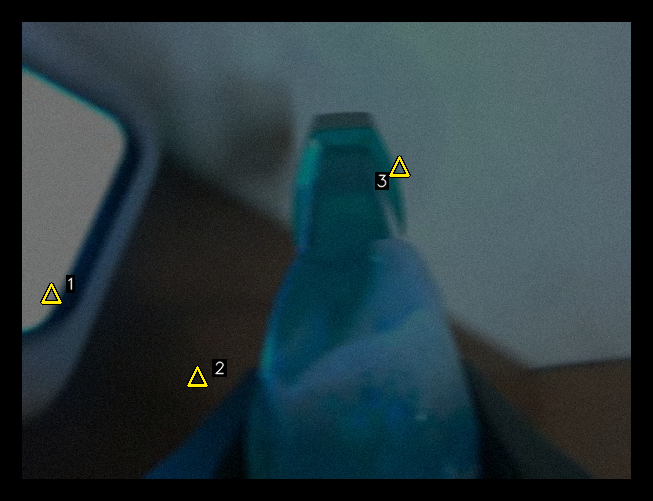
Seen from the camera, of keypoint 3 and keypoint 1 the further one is keypoint 3.
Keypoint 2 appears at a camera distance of 9.6 inches.
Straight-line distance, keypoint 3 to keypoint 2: 6.9 inches.
